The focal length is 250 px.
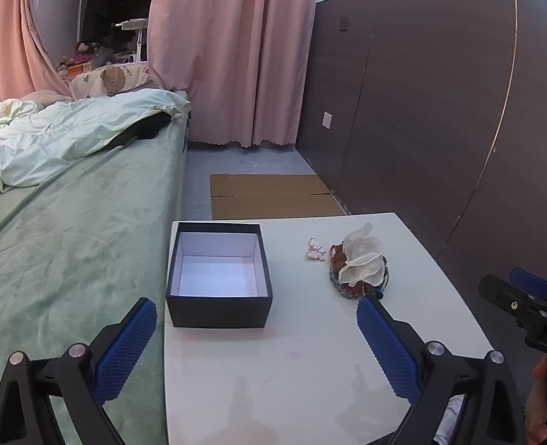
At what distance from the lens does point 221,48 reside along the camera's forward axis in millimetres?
1282

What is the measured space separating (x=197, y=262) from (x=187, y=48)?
59.51 inches

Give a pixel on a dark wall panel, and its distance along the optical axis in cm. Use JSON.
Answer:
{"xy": [442, 107], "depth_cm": 65.6}

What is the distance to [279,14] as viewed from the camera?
121.2 cm

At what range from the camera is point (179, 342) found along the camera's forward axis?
23.9 cm

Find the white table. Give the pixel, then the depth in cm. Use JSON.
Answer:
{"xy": [298, 387], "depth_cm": 22.1}

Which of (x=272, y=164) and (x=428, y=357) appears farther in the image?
(x=272, y=164)

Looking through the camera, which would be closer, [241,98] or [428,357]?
[428,357]

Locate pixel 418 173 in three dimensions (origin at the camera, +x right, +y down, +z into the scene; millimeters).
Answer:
(546, -183, 821)

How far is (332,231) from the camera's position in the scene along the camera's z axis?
439 mm

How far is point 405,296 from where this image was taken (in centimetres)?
33.7

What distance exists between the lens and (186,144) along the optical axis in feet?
3.747

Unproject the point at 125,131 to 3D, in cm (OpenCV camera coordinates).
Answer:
(-44.2, -27.9, 63.3)

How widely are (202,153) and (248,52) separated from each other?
783mm

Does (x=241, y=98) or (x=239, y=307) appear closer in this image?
(x=239, y=307)

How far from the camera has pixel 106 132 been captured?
0.586 metres

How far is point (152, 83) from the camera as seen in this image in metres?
1.341

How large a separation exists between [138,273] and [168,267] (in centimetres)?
4.9

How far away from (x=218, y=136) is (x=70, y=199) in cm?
140.9

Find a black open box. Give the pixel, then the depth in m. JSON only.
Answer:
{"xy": [218, 274], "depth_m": 0.325}

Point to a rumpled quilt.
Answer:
(32,173)
